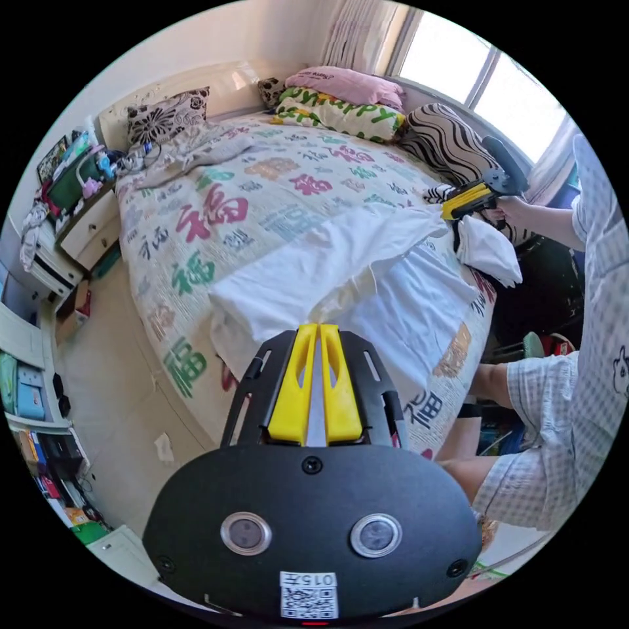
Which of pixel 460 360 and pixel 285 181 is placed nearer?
pixel 460 360

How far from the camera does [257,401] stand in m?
0.07

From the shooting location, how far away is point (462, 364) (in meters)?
0.35

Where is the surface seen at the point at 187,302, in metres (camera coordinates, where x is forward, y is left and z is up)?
(0.316, 0.261, 0.038)

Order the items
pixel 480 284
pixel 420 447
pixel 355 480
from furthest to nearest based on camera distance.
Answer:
pixel 480 284 → pixel 420 447 → pixel 355 480

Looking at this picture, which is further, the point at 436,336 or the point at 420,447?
the point at 436,336

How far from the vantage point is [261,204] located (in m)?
0.42

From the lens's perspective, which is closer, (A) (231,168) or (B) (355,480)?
(B) (355,480)

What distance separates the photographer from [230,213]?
1.295 ft

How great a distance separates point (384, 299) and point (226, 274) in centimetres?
33.0

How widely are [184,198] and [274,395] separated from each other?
684 mm

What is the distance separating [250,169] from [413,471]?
78.6cm

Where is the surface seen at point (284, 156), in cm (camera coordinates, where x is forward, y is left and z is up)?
(54.5, 13.1, 65.0)

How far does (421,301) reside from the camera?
381 millimetres

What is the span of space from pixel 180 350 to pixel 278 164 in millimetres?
677

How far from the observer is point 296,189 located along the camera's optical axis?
1.515 ft

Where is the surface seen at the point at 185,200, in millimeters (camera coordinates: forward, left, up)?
(416, 415, 379)

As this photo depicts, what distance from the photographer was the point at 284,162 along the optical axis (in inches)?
20.72

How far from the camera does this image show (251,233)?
385mm

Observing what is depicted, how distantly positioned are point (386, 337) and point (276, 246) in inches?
11.72

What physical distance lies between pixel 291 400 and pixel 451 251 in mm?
657

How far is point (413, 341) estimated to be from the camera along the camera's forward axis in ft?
1.14

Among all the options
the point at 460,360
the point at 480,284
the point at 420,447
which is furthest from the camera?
the point at 480,284
